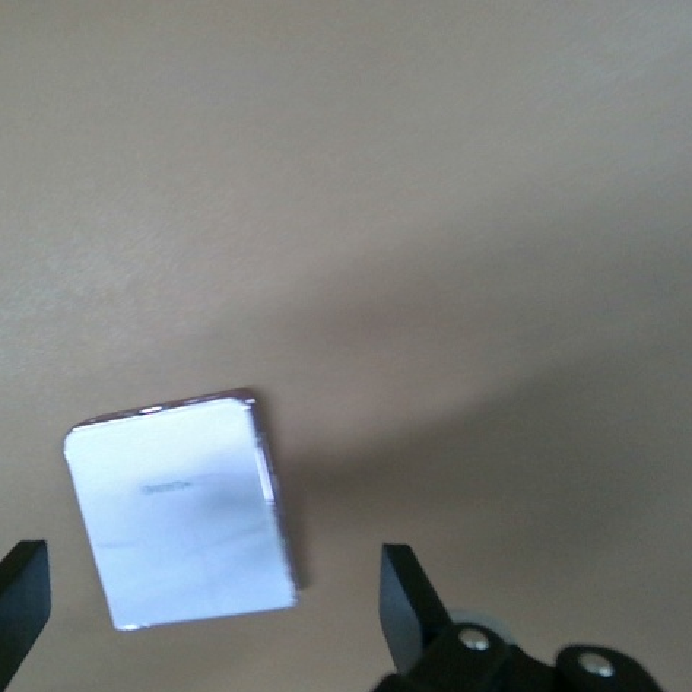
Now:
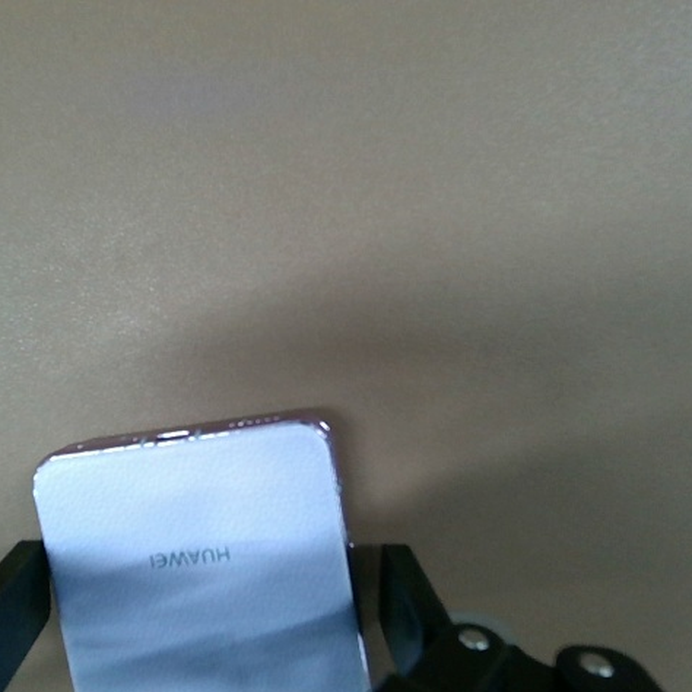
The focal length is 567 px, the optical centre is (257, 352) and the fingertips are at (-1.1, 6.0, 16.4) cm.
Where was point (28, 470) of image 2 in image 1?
[59, 438]
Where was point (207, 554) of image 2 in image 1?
[176, 484]
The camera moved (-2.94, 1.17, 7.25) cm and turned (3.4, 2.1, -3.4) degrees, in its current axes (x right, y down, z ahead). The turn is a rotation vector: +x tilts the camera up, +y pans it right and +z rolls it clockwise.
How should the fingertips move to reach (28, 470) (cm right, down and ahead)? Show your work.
In image 1: (59, 438)
Lens distortion: small
Without the rotation = (59, 438) rotated by (-3.4, -2.1, 3.4) degrees = (27, 461)
Disparity in y = 461 - 470 = -9 px, too small to triangulate
Depth ≈ 15.6 cm
Right of the camera = (x - centre x) × depth / focal length = (28 - 257) × 15.6 / 567 = -6.3 cm
Down from the camera = (y - centre y) × depth / focal length = (470 - 352) × 15.6 / 567 = 3.2 cm
Offset = (right, down, depth) - fingertips = (-6.3, 3.2, 15.6) - (-1.1, 6.0, 16.4) = (-5.2, -2.8, -0.8) cm
Between the fingers? no
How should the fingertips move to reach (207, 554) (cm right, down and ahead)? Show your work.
In image 1: (176, 484)
Lens distortion: small
Without the rotation = (176, 484) rotated by (-3.4, -2.1, 3.4) degrees = (144, 515)
Disparity in x = 144 - 207 = -63 px
Pixels from centre = 144 - 257 = -113 px
Depth = (focal length × move right - pixels from centre × move ahead) / disparity = (567 × (-2.94) - (-113) × 7.25) / (-63) = (-1666.98 - (-819.25)) / (-63) = -847.73 / (-63) = 13.5 cm
Right of the camera = (x - centre x) × depth / focal length = (207 - 257) × 13.5 / 567 = -1.2 cm
Down from the camera = (y - centre y) × depth / focal length = (554 - 352) × 13.5 / 567 = 4.8 cm
Offset = (right, down, depth) - fingertips = (-1.2, 4.8, 13.5) - (-1.1, 6.0, 16.4) = (-0.1, -1.2, -2.9) cm
Between the fingers? maybe
